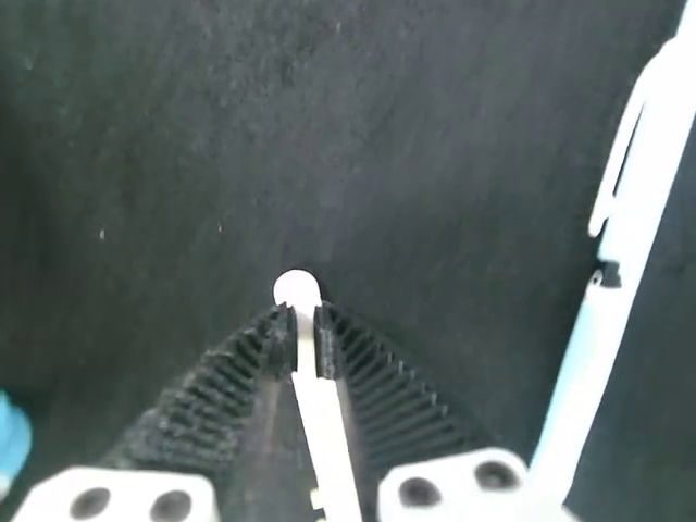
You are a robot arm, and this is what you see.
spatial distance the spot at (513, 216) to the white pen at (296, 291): 60 millimeters.
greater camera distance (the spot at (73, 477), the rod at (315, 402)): The rod at (315, 402).
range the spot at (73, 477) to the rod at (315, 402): 65 millimeters.
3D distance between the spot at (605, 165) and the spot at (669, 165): 16 millimeters.
